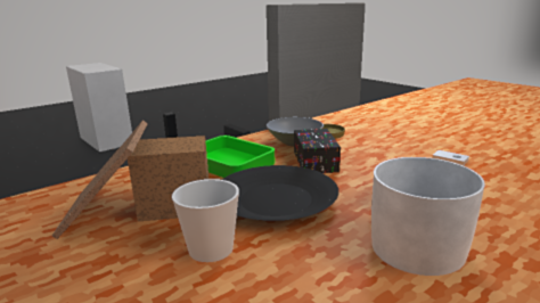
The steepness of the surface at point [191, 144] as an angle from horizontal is 0 degrees.
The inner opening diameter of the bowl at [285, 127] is 12.5 cm.
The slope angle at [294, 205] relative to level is 0 degrees.
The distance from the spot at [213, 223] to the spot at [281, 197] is 20.3 cm.
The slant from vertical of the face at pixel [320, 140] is 90 degrees.
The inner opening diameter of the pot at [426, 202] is 12.5 cm.
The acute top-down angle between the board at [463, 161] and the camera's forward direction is 50 degrees.
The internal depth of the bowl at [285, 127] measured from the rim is 3.7 cm.
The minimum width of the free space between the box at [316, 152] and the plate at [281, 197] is 1.5 cm.
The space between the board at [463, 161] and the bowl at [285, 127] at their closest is 23.9 cm.
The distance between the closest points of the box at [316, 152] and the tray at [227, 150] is 4.7 cm.
